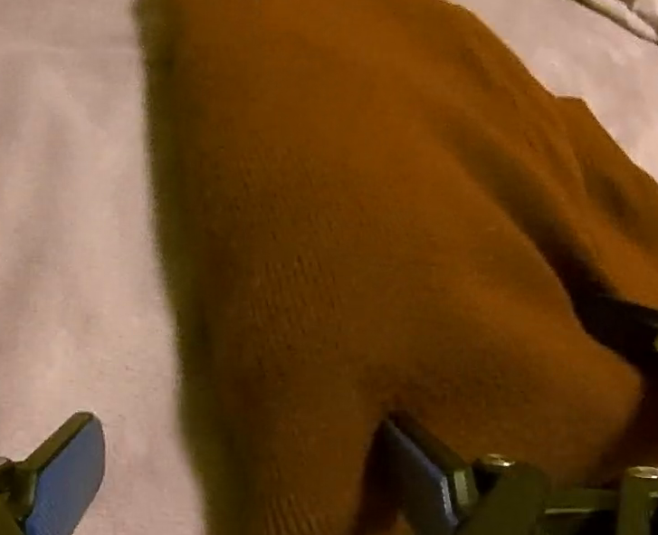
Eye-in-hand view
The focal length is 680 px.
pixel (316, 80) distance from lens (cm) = 20
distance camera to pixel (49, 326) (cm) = 17
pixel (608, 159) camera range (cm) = 34
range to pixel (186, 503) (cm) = 16
